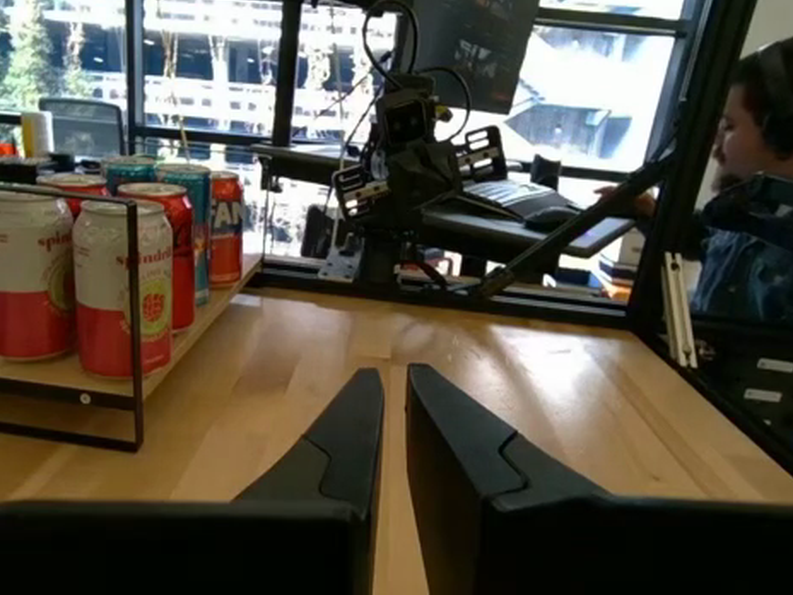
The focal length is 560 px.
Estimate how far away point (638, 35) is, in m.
3.217
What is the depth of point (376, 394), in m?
0.091
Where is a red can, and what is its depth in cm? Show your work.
Position in the image: (228, 194)
Edge pixels: (226, 171), (226, 286)
Size in the image = 286 - 171 = 115 px
Actual size ≈ 12.3 cm
Distance = focal length * actual size / size in the image = 560 * 12.3 / 115 = 59.9 cm
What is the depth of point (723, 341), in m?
0.724
